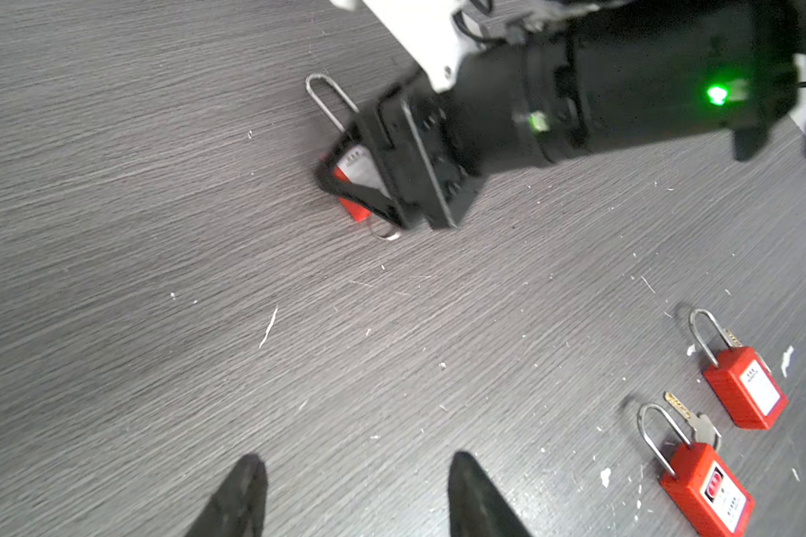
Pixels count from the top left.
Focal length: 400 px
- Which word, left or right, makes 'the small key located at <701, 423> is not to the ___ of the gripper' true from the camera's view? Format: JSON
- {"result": "left"}
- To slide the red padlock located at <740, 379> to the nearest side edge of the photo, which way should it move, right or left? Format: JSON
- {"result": "right"}
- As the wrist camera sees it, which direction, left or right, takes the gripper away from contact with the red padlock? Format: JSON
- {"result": "left"}
